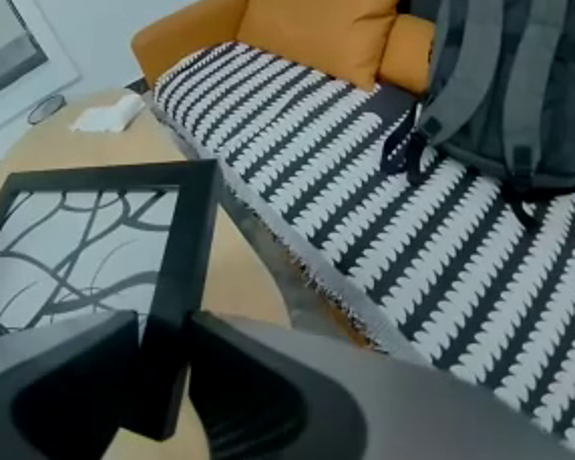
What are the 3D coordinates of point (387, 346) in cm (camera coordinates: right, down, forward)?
(14.2, 16.0, 44.2)

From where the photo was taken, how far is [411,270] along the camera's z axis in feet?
1.532

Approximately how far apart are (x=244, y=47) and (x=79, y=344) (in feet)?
3.322

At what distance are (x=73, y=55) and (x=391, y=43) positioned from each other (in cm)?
148.9

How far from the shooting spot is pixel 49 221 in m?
0.114

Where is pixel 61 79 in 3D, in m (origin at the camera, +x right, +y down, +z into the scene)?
(-1.160, -0.801, 1.150)

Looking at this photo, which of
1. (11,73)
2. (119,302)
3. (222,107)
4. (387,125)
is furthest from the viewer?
(11,73)

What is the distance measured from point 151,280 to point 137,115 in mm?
650

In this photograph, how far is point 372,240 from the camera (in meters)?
0.498

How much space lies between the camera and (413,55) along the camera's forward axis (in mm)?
613

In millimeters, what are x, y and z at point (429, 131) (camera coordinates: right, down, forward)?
(246, -152, 513)

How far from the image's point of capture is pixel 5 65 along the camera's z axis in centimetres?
102.8

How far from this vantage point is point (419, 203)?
51.6 cm

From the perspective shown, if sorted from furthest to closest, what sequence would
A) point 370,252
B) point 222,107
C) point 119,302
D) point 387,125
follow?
1. point 222,107
2. point 387,125
3. point 370,252
4. point 119,302

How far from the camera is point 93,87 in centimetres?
130.1

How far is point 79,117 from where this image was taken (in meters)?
0.649

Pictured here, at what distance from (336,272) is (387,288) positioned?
0.253 feet

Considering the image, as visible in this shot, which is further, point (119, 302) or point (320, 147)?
point (320, 147)

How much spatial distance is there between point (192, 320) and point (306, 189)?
0.468 m

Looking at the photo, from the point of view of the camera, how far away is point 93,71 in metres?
1.239

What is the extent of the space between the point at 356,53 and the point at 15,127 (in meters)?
1.658

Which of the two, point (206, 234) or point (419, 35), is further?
point (419, 35)

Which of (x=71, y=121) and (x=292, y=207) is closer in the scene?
(x=292, y=207)
